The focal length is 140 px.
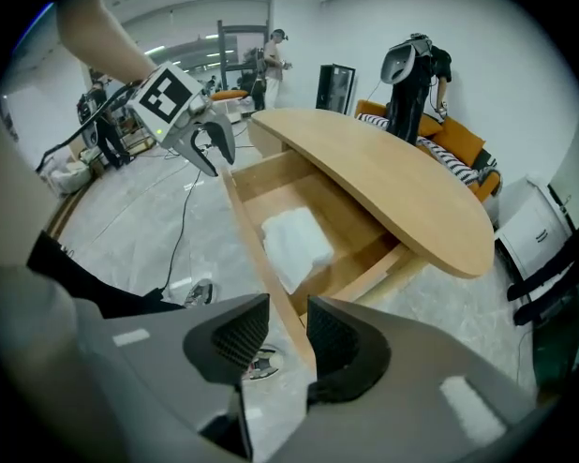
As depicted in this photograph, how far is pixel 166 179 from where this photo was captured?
0.987m

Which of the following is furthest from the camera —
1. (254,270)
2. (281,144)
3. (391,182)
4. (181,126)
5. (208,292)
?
(254,270)

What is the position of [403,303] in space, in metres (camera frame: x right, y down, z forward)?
(0.487, 0.312, 0.477)

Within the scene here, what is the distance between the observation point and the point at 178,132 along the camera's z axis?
0.148 metres

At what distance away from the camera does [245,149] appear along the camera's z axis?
1253mm

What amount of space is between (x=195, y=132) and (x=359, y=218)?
1.111ft

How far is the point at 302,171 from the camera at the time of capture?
1.207 ft

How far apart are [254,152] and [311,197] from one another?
1.172m

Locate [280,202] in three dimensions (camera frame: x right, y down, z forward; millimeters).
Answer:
(-21, -67, 325)

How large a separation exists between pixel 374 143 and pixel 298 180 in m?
0.240

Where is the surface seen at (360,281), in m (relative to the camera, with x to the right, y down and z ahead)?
(0.085, 0.061, 0.156)

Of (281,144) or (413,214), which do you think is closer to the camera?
(413,214)

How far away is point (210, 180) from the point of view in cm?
94.9

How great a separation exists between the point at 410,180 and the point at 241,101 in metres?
3.156

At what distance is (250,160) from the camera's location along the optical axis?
110.9 centimetres

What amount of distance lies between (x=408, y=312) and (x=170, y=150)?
2.744 metres

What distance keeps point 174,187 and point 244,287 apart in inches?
39.20

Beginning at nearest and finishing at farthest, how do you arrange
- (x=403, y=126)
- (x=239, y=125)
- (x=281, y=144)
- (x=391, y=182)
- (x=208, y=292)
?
(x=391, y=182) → (x=281, y=144) → (x=208, y=292) → (x=403, y=126) → (x=239, y=125)

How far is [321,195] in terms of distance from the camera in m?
0.327

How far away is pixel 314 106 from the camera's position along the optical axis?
254.5cm

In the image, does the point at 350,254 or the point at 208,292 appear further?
the point at 208,292

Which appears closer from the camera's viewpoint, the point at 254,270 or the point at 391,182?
the point at 391,182

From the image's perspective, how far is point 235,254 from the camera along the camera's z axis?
61.0 cm
